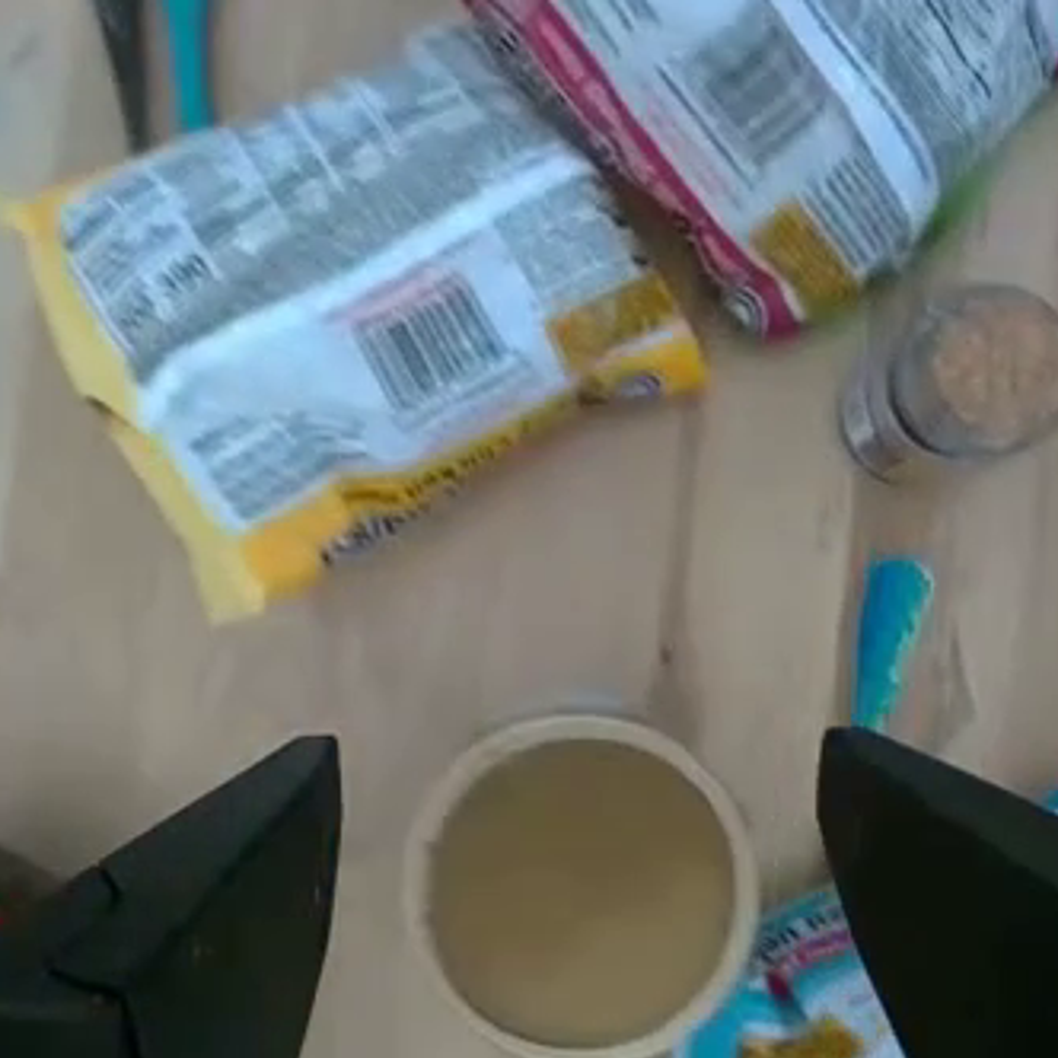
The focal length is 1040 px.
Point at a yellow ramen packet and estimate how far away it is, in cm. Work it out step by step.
Location: (352, 291)
Opposite edges: (111, 420), (594, 176)
Size in pixels = √((594 − 111)² + (420 − 176)²) = 541 px
Physical size ≈ 12.6 cm
Distance from the camera = focal length × physical size / size in pixels = 1040 × 12.6 / 541 = 24.2 cm
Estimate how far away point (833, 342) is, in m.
0.28
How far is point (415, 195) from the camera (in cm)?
24.0
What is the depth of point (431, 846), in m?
0.17
